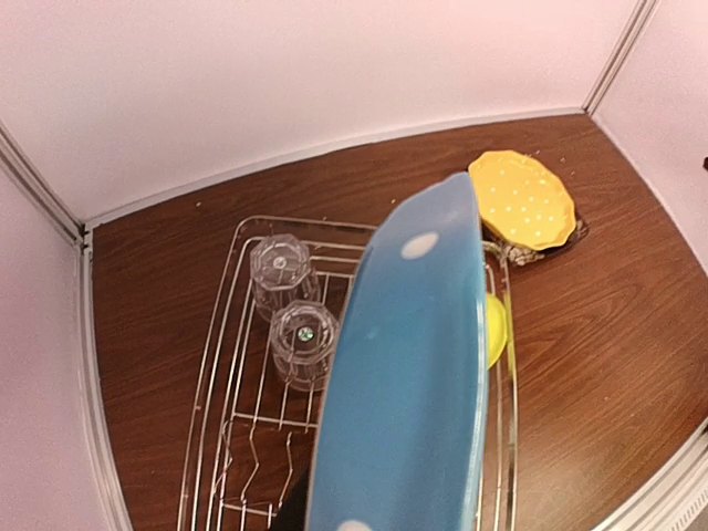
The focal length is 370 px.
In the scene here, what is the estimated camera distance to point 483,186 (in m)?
0.559

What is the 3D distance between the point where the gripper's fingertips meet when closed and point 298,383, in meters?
0.308

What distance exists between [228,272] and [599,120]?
915 mm

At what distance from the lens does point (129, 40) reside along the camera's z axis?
33.7cm

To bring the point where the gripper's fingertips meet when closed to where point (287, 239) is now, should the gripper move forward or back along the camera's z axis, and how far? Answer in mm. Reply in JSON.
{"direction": "forward", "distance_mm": 299}

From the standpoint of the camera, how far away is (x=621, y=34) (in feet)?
1.926

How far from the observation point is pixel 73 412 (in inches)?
14.35

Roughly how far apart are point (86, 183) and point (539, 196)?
748 millimetres

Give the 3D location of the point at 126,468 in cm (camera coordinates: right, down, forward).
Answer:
(-29.9, 24.2, 36.2)

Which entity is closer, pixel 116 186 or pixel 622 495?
pixel 622 495

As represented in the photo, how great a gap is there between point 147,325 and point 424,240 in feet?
1.609

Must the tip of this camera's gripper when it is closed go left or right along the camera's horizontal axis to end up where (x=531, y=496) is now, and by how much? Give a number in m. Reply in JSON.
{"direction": "right", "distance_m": 0.211}

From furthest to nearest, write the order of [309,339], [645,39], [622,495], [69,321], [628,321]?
[645,39]
[628,321]
[69,321]
[622,495]
[309,339]

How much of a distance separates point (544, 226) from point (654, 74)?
1.742 feet

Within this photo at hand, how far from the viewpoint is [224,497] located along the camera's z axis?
36.3cm

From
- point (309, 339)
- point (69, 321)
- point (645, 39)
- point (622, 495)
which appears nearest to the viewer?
point (309, 339)

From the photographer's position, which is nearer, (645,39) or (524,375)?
(524,375)

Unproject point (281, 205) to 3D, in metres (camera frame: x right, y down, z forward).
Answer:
(-0.126, -0.109, 0.555)

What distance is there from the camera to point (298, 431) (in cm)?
40.7

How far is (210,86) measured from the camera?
1.481 ft

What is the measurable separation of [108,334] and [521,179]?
68.8 cm

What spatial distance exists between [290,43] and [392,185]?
271 millimetres

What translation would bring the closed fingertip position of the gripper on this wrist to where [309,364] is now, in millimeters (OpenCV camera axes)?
(-51, 29, 244)

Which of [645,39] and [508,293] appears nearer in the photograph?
[508,293]

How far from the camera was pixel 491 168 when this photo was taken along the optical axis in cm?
57.6

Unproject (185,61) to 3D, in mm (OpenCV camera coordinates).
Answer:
(-237, -286, 400)

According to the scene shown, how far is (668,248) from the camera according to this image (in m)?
0.584
